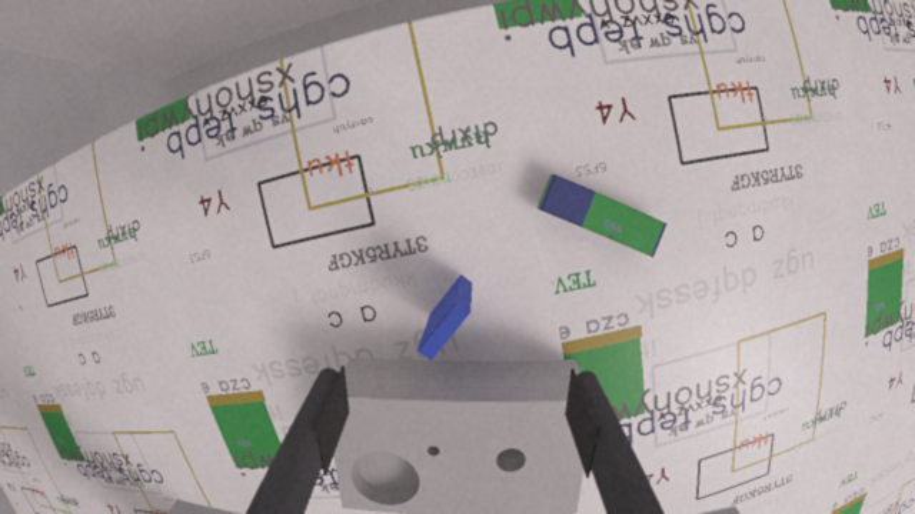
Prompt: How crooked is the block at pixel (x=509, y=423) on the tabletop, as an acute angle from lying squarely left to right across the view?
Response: about 0°

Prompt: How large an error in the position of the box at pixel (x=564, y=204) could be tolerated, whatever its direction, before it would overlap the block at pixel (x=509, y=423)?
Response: about 0.067 m

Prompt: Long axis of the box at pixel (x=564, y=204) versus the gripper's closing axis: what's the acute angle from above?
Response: about 20°

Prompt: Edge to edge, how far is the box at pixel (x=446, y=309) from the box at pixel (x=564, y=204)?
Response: about 0.049 m

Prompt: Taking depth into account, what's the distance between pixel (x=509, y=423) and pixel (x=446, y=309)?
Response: about 0.061 m

